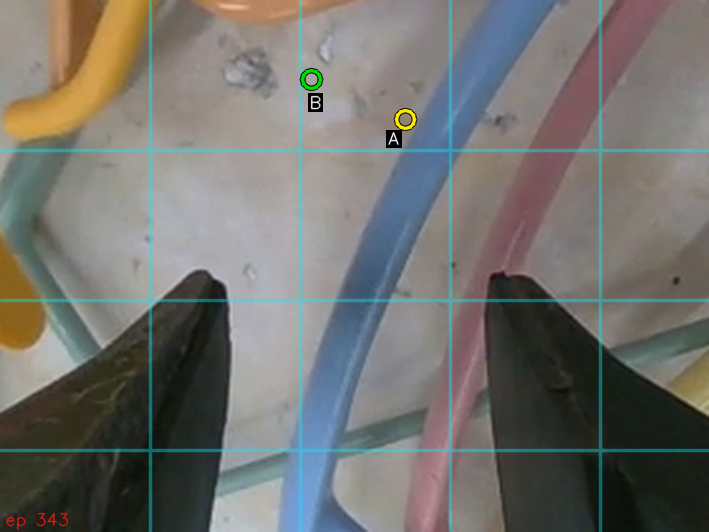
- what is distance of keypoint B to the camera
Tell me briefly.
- It's roughly 7.3 in from the lens.
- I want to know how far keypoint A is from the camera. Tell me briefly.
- About 7.3 in from the camera.
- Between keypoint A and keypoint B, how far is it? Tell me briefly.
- I'd say 0.7 in.
